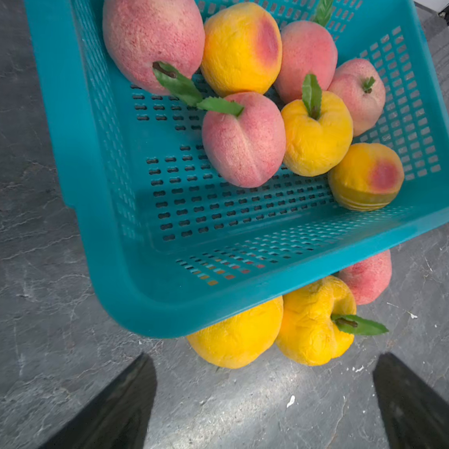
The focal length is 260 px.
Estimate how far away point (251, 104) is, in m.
0.20
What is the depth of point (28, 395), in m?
0.17
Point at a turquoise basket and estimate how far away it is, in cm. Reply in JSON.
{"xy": [197, 248], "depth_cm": 23.0}
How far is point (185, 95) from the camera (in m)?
0.22
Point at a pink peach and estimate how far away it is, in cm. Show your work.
Pixel: (152, 24)
Opposite edges: (103, 35), (204, 35)
Size in pixels = 204 − 103 = 101 px
Physical size ≈ 6.8 cm
Distance from the camera = focal length × physical size / size in pixels = 260 × 6.8 / 101 = 17.5 cm
